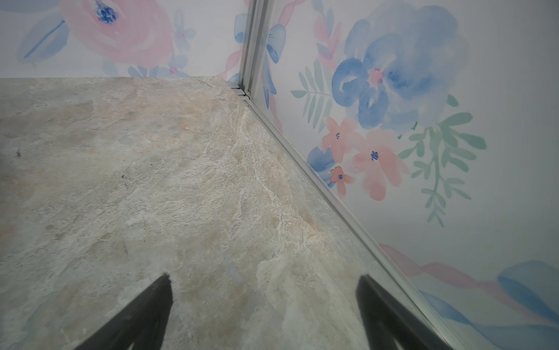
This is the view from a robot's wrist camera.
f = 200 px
- Estimate how far from the lens pixel 295,218 is. Answer in centimetres. Format: JSON
- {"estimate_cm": 24.8}
- i need the depth for pixel 294,327
Answer in centimetres. Format: JSON
- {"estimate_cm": 17.3}
- Distance from pixel 324,93 to pixel 342,227? Answer in centimetres. Format: JSON
- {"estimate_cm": 20.9}
- Work out whether pixel 456,172 or pixel 324,93 is the more distant one. Format: JSON
- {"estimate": "pixel 324,93"}
- Measure how far pixel 294,327 and pixel 295,218 are from each other. Answer in centimetres. Format: JSON
- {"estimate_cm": 10.6}
- Distance of pixel 46,222 from the lens? Answer in centimetres. Format: JSON
- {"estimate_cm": 17.6}
- What distance separates pixel 46,222 from pixel 484,174? Answer in centimetres. Format: JSON
- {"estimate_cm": 42.3}
- What's the camera's distance to pixel 484,174? Answer in centimetres. Format: JSON
- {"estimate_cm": 19.8}
